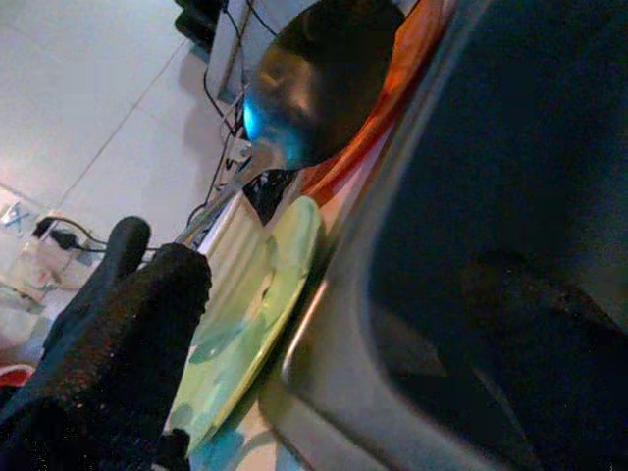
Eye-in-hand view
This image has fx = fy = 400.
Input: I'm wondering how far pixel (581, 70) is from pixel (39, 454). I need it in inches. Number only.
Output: 14.1
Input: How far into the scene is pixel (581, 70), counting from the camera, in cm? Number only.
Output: 28.3
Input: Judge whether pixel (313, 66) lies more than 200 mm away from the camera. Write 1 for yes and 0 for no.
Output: 0
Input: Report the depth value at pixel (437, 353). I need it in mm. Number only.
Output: 191
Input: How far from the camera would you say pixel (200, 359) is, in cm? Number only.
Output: 36.7
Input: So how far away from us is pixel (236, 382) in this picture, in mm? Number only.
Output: 227
